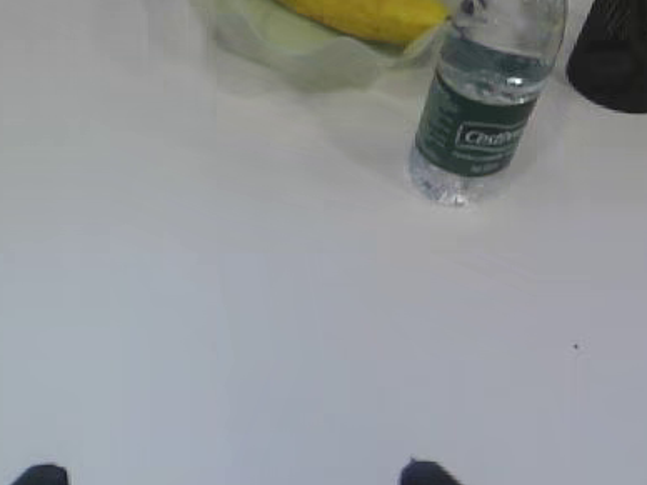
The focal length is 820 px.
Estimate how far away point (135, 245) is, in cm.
49.6
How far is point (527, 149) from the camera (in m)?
0.555
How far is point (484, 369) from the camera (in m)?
0.445
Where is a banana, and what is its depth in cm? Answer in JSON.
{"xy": [362, 7], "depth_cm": 60.2}
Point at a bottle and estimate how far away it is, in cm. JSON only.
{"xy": [501, 45], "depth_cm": 42.9}
